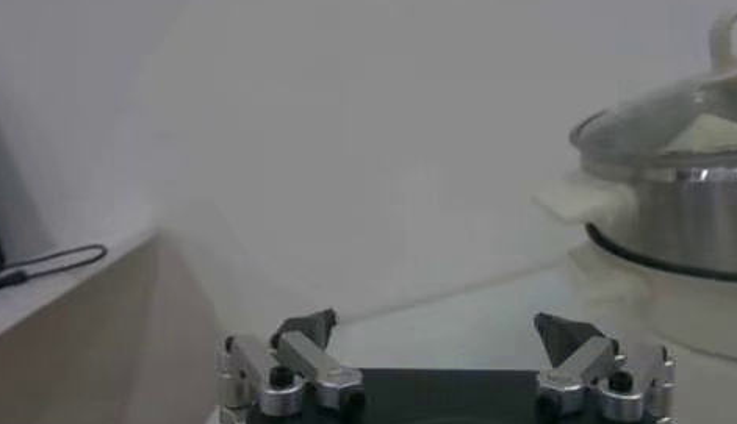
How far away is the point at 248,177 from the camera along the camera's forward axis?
68.1cm

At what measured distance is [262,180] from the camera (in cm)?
68.0

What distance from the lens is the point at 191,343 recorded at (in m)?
0.744

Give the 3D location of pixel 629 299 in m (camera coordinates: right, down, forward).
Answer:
(0.168, 0.056, 0.317)

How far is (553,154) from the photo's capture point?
0.640 metres

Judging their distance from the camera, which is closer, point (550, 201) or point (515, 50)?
point (550, 201)

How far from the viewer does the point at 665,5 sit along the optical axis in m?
0.560

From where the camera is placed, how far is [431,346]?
58.3 cm

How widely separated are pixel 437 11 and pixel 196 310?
506 millimetres

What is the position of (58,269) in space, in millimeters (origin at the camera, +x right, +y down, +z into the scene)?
(-312, 58, 553)

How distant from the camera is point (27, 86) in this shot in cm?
67.5

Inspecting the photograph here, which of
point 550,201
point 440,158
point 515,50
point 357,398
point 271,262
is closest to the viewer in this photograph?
point 357,398

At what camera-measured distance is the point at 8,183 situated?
2.320 feet

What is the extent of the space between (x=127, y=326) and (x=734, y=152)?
741 mm

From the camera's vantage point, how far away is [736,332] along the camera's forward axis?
0.270 meters

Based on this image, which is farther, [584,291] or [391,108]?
[391,108]

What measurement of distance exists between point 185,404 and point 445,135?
529mm

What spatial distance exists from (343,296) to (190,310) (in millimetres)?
211

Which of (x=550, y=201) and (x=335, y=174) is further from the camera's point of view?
(x=335, y=174)

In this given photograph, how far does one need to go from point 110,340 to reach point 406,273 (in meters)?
0.420

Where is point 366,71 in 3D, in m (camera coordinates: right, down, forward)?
(0.000, -0.174, 0.634)

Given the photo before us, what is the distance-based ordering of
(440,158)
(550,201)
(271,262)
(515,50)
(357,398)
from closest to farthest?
(357,398) < (550,201) < (515,50) < (440,158) < (271,262)
